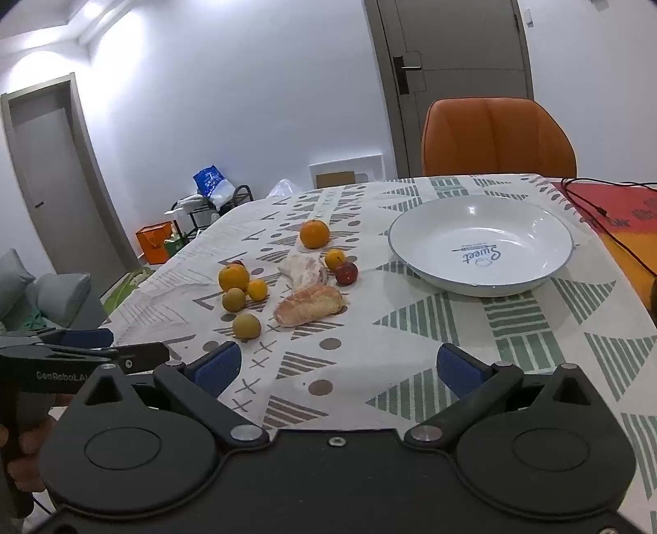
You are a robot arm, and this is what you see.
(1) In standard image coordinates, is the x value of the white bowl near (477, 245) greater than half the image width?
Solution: Yes
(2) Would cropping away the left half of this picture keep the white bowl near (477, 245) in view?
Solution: Yes
